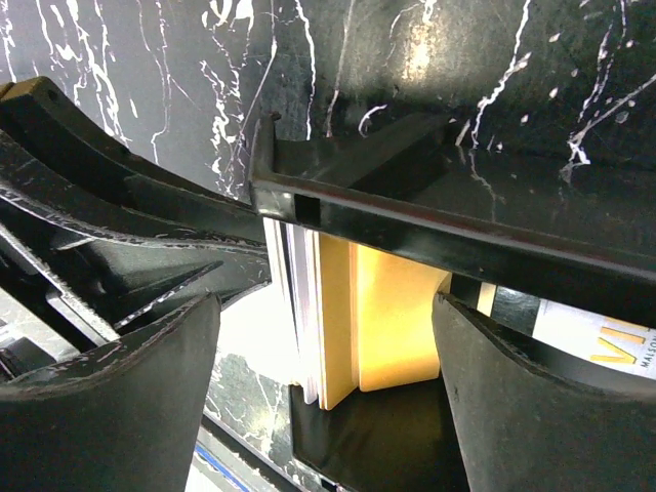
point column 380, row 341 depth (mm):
158
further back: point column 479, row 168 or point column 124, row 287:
point column 124, row 287
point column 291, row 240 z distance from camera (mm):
122
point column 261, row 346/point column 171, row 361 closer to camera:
point column 171, row 361
